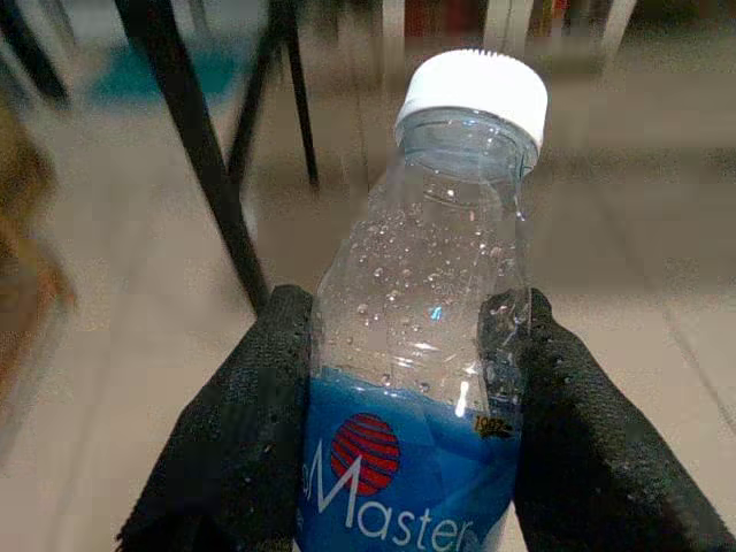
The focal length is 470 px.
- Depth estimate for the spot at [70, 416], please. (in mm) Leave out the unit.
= 793
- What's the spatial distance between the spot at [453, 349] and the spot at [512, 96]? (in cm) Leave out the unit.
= 4
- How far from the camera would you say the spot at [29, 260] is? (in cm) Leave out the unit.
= 81
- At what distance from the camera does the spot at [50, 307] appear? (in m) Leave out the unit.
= 0.90
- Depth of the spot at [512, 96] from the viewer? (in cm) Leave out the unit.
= 7
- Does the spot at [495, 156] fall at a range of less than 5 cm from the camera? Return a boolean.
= false
